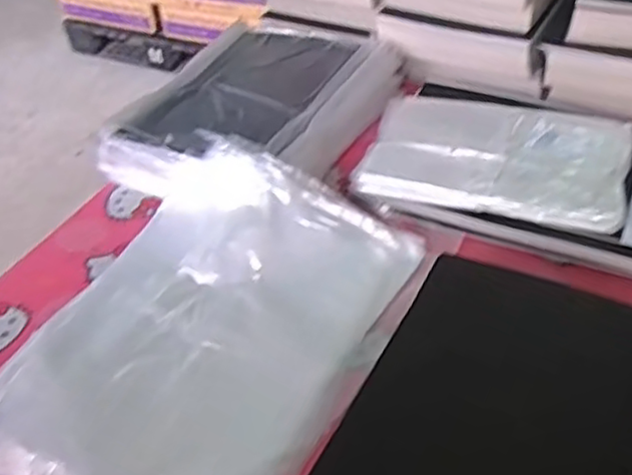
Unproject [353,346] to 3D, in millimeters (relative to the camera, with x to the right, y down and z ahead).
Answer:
(41, 120, 741)

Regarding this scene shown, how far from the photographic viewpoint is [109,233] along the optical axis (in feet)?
3.061

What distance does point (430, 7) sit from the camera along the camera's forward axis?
111.2 cm

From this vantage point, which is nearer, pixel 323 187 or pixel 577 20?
pixel 323 187

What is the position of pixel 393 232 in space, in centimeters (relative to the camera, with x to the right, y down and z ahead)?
(9.8, -0.6, 84.7)

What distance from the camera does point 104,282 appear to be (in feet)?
2.767

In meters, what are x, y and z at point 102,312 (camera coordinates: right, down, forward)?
(-0.253, 0.088, 0.806)

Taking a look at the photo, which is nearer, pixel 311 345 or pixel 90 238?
pixel 311 345

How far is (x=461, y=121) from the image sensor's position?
96.5 cm

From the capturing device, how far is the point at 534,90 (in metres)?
1.109

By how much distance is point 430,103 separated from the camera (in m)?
1.014

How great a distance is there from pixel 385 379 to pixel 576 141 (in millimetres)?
475

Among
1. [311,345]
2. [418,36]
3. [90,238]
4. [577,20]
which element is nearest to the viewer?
[311,345]

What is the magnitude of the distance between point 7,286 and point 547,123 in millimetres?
752

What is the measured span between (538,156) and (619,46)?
280mm

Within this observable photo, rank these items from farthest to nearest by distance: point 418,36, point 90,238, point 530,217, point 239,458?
point 418,36
point 90,238
point 530,217
point 239,458

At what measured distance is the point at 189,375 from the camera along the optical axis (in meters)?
0.720

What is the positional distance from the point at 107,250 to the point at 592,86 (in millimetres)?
785

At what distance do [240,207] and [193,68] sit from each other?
356 millimetres

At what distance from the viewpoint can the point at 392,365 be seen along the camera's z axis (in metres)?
0.632

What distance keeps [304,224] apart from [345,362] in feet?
0.658

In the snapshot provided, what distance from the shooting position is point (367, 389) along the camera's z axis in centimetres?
61.7

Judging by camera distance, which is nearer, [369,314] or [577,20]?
[369,314]
